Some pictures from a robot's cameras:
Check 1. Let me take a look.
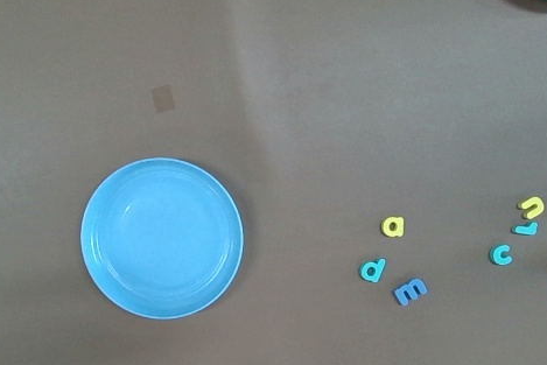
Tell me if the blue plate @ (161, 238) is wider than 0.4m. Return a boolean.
False
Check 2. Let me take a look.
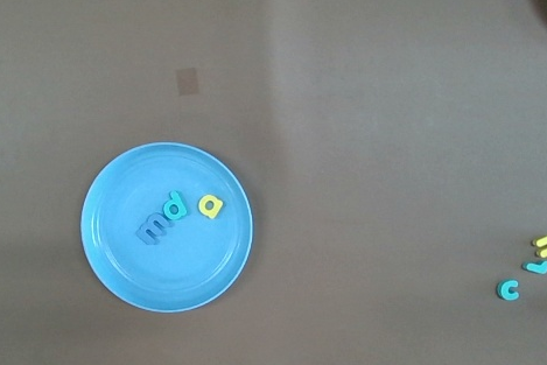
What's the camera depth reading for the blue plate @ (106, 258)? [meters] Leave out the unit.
0.540
